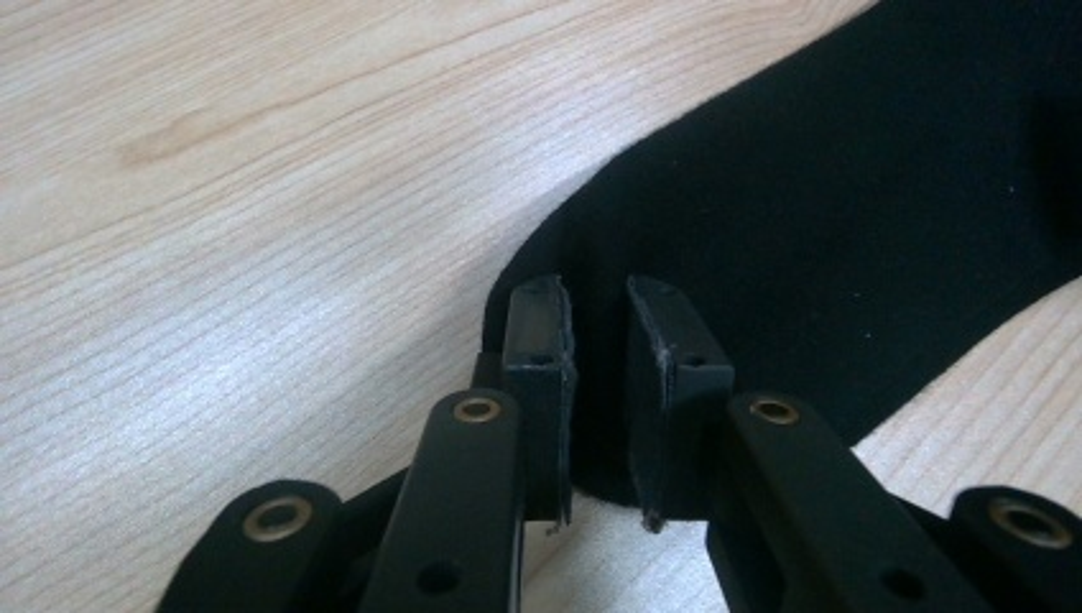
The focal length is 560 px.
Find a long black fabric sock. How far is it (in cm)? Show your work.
Location: (851, 205)
Opposite edges: (734, 91), (911, 395)
Size in pixels = √((911 - 734)² + (395 - 91)²) = 352 px
Real size ≈ 7.6 cm
Distance from the camera = focal length × real size / size in pixels = 560 × 7.6 / 352 = 12.1 cm
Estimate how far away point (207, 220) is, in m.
0.116
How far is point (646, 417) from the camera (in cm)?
8.3
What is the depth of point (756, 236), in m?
0.106
